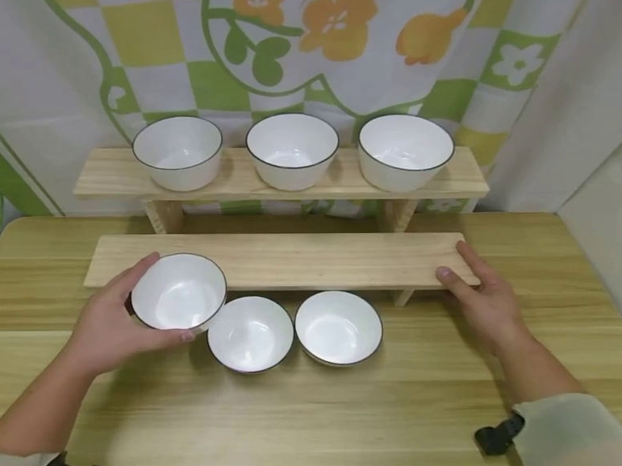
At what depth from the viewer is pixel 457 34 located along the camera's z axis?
0.431m

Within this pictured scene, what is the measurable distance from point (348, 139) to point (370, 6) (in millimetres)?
179

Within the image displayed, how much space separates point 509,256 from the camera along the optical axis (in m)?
0.735

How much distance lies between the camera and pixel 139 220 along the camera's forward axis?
69.6cm

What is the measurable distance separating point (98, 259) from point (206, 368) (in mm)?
235

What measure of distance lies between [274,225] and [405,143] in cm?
27.7

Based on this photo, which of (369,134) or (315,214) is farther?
(315,214)

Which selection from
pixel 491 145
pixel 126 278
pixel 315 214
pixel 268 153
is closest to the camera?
pixel 126 278

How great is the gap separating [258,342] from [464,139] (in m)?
0.438

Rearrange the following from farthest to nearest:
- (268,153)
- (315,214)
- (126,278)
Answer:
(315,214)
(268,153)
(126,278)

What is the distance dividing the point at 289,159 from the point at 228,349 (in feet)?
0.978

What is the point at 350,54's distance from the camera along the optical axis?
1.502ft

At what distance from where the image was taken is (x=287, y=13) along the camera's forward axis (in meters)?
0.403

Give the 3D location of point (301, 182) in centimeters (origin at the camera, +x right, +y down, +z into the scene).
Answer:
(-1.3, -7.2, 51.0)

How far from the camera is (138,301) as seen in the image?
1.543ft

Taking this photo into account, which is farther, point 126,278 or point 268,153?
point 268,153

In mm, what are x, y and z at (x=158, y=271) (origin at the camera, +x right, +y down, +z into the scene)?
(-191, 54, 470)

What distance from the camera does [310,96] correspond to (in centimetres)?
51.3

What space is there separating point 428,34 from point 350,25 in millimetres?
83

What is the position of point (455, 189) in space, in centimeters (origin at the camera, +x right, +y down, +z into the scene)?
(18.9, -6.3, 53.4)

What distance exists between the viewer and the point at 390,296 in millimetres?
629

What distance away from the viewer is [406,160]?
1.736 ft

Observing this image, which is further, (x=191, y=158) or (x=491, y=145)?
(x=491, y=145)
